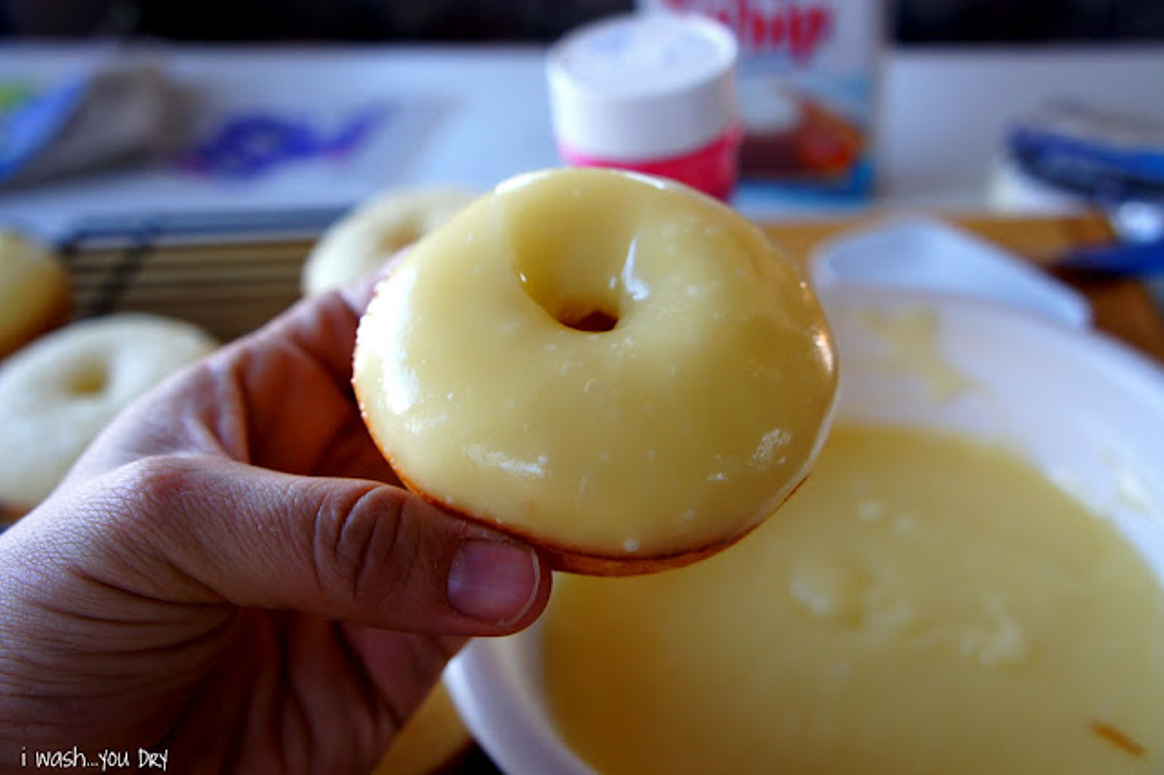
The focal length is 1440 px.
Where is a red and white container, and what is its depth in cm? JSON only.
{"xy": [650, 99], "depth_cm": 34.5}
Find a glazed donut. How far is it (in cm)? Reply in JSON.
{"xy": [597, 370], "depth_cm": 24.2}
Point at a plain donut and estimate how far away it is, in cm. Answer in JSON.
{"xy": [377, 235], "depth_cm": 39.1}
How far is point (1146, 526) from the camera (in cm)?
31.7
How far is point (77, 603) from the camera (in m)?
0.257
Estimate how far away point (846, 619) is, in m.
0.307
